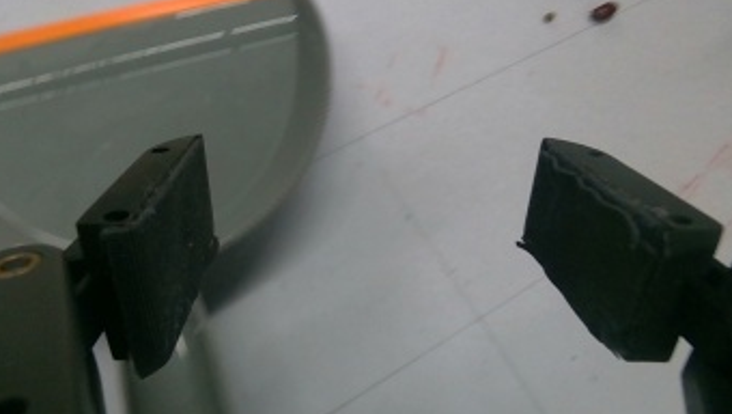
<question>Tell me the distance from the viewpoint to point [300, 251].</question>
<answer>About 18.9 centimeters.</answer>
<question>What is the depth value of the dustpan seen at [102, 115]?</question>
<answer>About 20.1 centimeters.</answer>
<question>Check whether point [599, 384] lies at a greater depth than point [272, 106].</question>
<answer>No.</answer>
<question>How far is point [169, 11] from where the picture was taken?</question>
<answer>About 22.6 centimeters.</answer>
